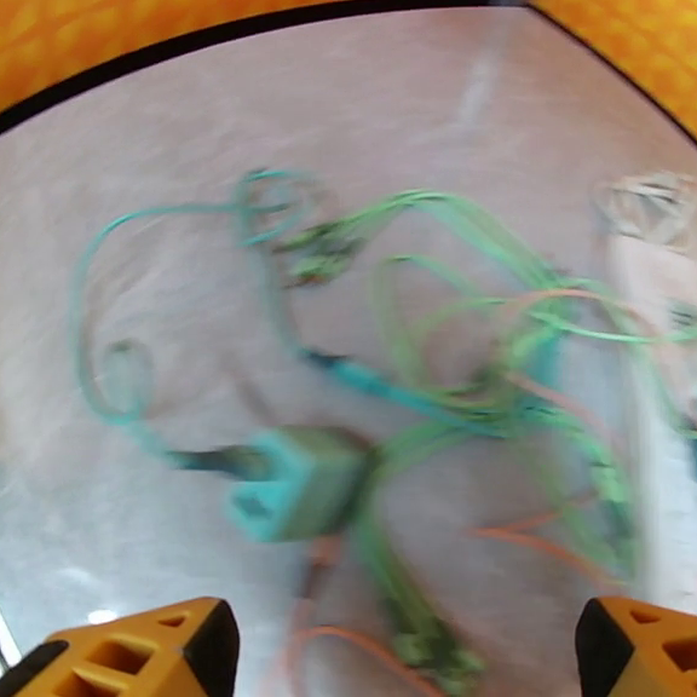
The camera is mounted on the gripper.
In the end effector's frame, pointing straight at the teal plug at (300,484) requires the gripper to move down.
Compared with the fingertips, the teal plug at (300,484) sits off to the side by 4cm to the left.
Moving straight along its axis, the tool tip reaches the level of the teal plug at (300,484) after 7cm.
